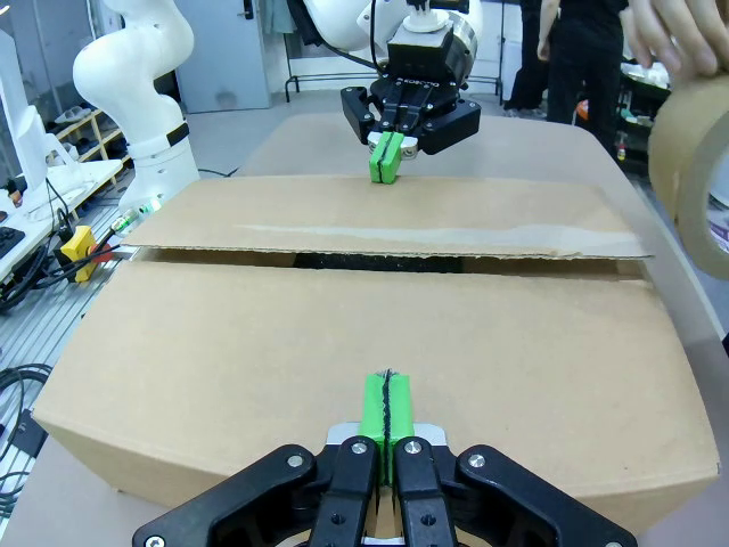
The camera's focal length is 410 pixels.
please estimate depth for the surface at <468, 107>
Use cm. Format: JSON Answer: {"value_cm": 31.6}
Compute the depth of the surface at <632, 218> in camera coordinates. Use cm. Format: JSON Answer: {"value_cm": 44.1}
Please give distance of the surface at <468, 107> from the surface at <213, 237>. Use cm. Format: JSON Answer: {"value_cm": 22.7}
